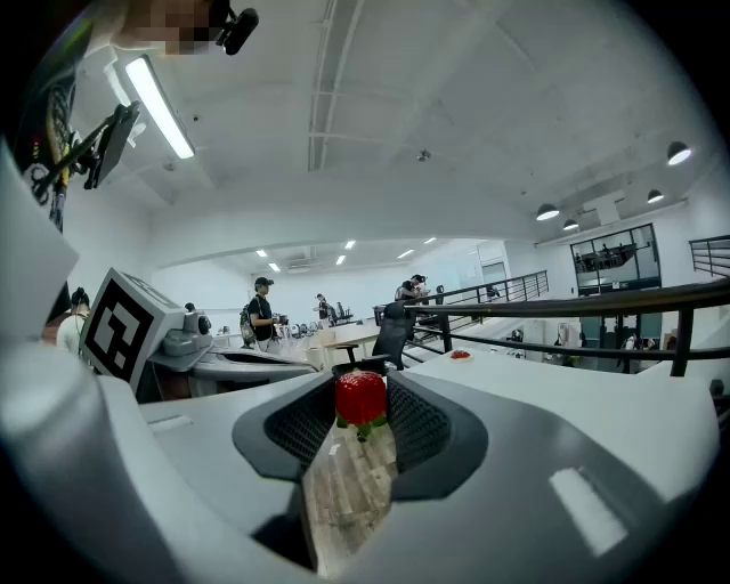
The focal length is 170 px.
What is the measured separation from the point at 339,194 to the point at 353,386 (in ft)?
10.042

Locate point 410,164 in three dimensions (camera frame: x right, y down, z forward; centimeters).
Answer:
(89.8, -247.9, 291.7)

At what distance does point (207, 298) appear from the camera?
379.2 centimetres

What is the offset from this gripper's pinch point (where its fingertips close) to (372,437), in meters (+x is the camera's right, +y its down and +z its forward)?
(0.073, 1.227, 1.112)

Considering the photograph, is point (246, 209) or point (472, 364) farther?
point (246, 209)

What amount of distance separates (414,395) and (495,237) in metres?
5.487

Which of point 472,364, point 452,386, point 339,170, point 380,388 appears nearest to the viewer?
point 452,386

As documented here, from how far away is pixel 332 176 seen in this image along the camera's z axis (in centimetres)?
256.9

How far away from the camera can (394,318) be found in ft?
5.959

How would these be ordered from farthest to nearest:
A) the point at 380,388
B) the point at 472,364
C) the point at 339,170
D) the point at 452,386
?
the point at 339,170 > the point at 472,364 > the point at 380,388 > the point at 452,386

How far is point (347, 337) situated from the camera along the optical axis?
2007 mm

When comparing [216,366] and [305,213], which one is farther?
[305,213]

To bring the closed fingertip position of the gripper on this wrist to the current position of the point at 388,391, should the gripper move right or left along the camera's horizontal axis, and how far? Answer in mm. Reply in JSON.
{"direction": "right", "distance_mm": 21}

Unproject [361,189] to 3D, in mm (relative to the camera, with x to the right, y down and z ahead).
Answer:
(-65, -1729, 2734)

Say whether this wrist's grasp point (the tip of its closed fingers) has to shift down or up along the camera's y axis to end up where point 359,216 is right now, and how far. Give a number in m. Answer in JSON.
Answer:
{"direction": "up", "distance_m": 1.299}

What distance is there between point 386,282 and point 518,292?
4.486m

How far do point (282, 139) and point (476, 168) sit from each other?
3822 mm

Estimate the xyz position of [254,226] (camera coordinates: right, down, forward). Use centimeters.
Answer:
(-166.3, -95.9, 226.4)

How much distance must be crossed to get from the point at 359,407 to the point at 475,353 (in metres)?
1.045

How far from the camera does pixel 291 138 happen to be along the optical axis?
184.1 cm

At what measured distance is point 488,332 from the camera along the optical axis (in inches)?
135.15

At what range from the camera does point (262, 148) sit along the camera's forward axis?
187.1 centimetres

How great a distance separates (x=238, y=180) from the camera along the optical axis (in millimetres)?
2150

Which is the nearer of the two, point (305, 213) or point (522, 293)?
point (305, 213)

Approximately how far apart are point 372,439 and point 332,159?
147.00 inches

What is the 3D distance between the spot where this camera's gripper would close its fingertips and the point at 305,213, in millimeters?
2851

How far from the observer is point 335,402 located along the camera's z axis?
94 mm
